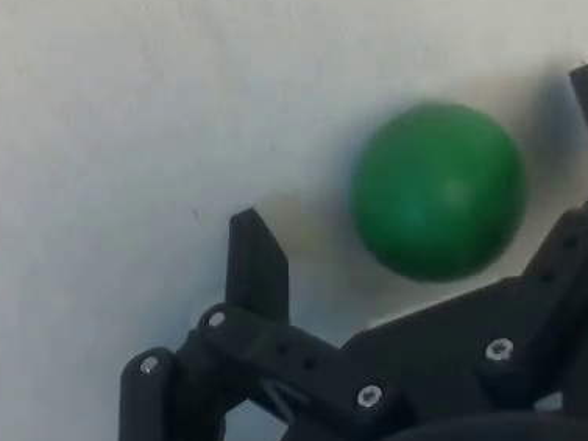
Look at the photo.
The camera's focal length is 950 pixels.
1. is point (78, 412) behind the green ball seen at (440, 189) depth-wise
yes
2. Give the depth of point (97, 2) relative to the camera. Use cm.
~23.5 cm
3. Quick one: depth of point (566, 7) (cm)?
~23.7 cm
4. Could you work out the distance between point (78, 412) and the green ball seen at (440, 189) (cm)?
~14.6 cm
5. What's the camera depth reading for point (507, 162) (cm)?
~22.0 cm
